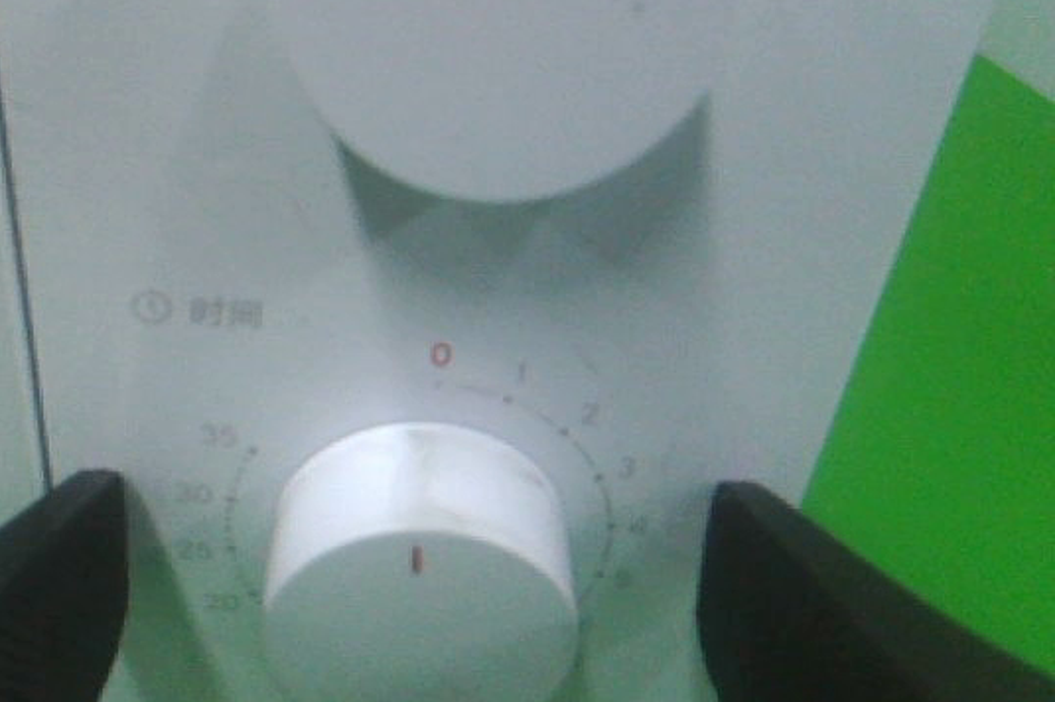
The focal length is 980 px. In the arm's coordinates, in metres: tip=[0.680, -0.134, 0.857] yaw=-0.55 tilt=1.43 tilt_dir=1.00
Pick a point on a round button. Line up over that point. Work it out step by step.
Round button: at (499, 20)
Spot straight below the gripper: (425, 543)
Offset right in the picture ≈ -0.003 m
Offset up in the picture ≈ -0.014 m (as if seen from straight overhead; perspective puts the point's pixel above the landing spot)
Picture right, in the arm's axes = (cos(yaw), sin(yaw)) = (cos(-0.55), sin(-0.55)) = (0.853, -0.523)
Picture up, in the arm's axes = (-sin(yaw), cos(yaw)) = (0.523, 0.853)
Move = offset right × picture right + offset up × picture up = -0.003 × (0.853, -0.523) + (-0.014) × (0.523, 0.853) = (-0.010, -0.010) m
New position = tip + move = (0.680, -0.134) + (-0.010, -0.010) = (0.670, -0.144) m
Length of the move = √((-0.010)² + (-0.010)²) = 0.014 m
Lined up to begin with (within 0.02 m)? 0.014 < 0.02, so yes
